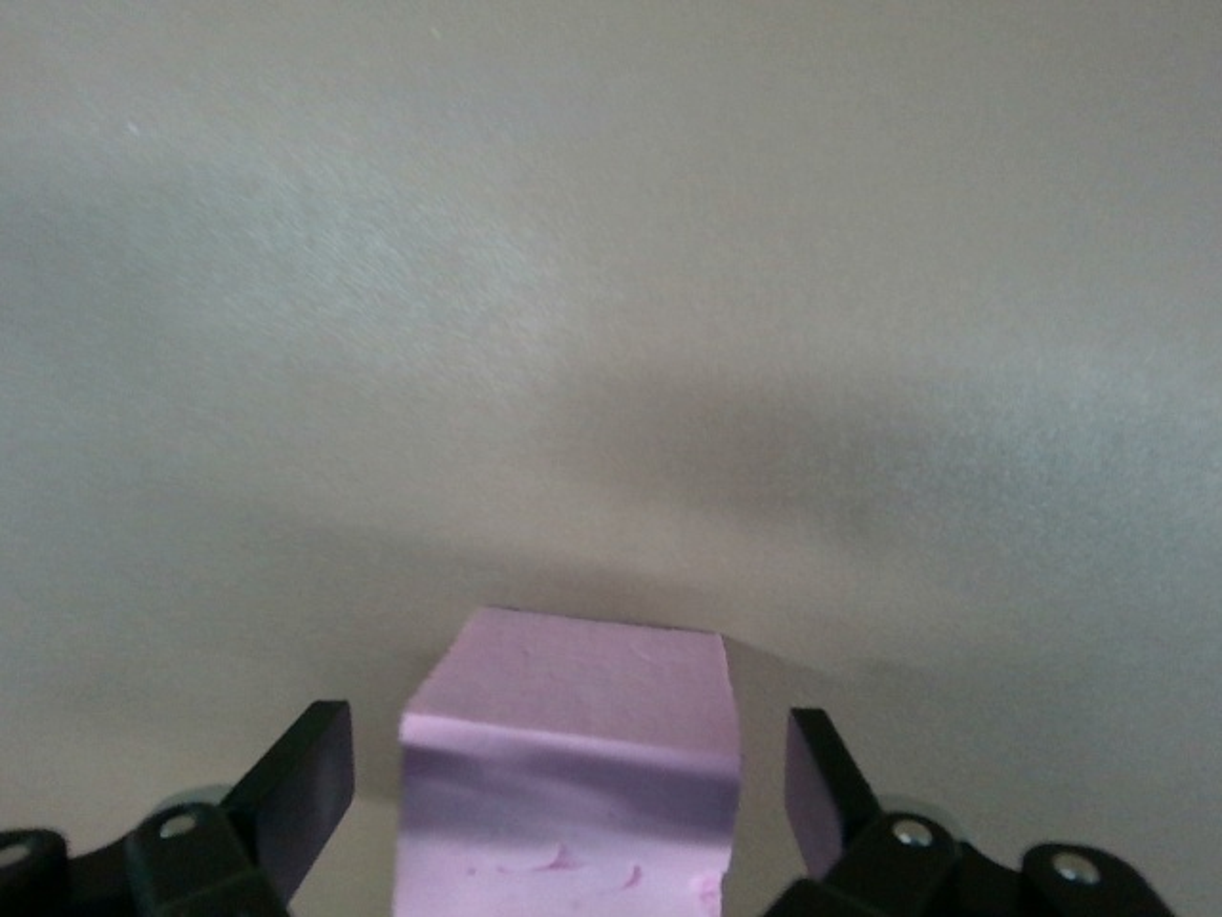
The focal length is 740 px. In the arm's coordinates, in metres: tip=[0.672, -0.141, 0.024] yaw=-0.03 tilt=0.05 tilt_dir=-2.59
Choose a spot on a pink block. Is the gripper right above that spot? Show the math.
Pink block: pixel (575, 709)
Where the gripper would land: (570, 746)
Offset right in the picture ≈ 0.004 m
Offset up in the picture ≈ 0.017 m
Picture right, in the arm's axes = (cos(yaw), sin(yaw)) = (cos(-0.03), sin(-0.03)) = (1.000, -0.030)
Picture up, in the arm's axes = (-sin(yaw), cos(yaw)) = (0.030, 1.000)
Move = offset right * picture right + offset up * picture up = 0.004 * (1.000, -0.030) + 0.017 * (0.030, 1.000) = (0.005, 0.017) m
Goal = tip + move = (0.672, -0.141) + (0.005, 0.017) = (0.677, -0.124) m
Length of the move = sqrt(0.005^2 + 0.017^2) = 0.018 m
Lined up (within 0.02 m)? 0.018 < 0.02, so yes
